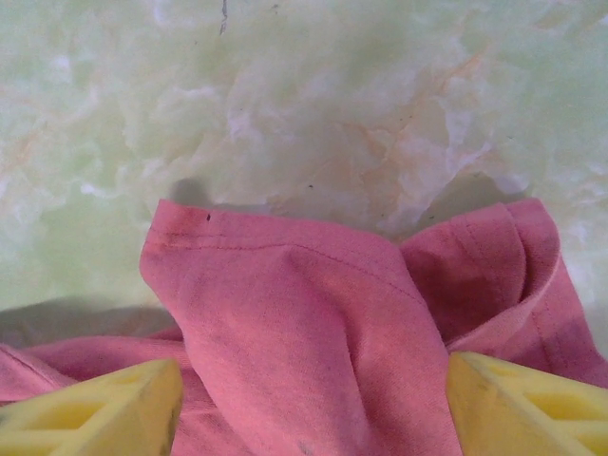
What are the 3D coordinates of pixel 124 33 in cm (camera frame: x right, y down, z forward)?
(-8.6, -9.2, 17.3)

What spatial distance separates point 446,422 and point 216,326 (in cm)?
8.7

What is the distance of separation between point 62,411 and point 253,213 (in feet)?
0.349

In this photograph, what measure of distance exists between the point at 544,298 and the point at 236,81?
0.511 ft

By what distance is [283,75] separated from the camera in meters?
0.163

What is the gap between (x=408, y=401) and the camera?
129 mm

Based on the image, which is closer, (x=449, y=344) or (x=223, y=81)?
(x=449, y=344)

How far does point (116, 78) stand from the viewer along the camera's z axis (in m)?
0.173

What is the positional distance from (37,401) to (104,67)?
15.8cm

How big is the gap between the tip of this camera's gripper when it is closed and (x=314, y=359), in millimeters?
33

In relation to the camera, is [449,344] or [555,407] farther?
[449,344]

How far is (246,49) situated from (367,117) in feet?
0.204

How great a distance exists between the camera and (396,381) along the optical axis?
0.129 metres

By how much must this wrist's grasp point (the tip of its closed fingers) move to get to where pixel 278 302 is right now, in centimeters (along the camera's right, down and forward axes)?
(-1.1, -1.1, 3.6)

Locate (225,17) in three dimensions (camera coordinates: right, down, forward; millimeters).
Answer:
(-37, -96, 166)

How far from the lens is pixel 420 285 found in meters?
0.149

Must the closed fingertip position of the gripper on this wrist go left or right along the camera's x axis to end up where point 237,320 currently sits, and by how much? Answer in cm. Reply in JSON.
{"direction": "left", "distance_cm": 2.6}

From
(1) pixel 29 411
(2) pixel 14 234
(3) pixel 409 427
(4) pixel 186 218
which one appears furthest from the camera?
(2) pixel 14 234

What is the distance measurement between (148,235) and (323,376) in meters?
0.093

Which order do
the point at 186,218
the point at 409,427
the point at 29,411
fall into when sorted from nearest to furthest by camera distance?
the point at 29,411, the point at 409,427, the point at 186,218

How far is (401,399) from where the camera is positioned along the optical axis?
12.9 cm

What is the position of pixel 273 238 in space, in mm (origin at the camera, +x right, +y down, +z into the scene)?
(-13, 4, 145)

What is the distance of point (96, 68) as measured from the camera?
175 mm

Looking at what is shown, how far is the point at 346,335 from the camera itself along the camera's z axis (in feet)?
0.436

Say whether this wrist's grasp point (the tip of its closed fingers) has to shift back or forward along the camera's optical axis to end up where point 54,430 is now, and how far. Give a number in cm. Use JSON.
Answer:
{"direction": "back", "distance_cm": 3.1}

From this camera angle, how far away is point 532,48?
151mm
